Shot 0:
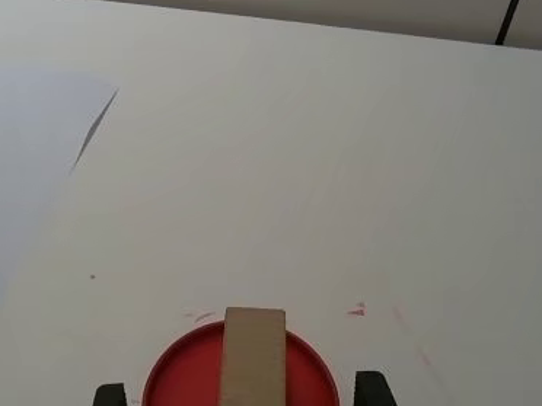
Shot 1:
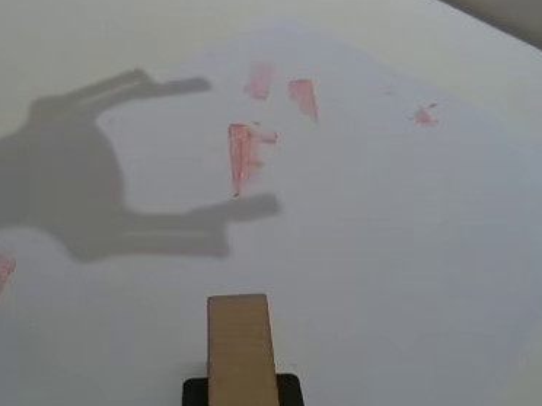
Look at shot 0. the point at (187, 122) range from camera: 30.1 centimetres
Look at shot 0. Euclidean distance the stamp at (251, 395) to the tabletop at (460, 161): 18.2 centimetres
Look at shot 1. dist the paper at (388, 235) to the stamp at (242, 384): 11.1 centimetres
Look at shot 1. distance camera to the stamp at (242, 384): 15.4 centimetres
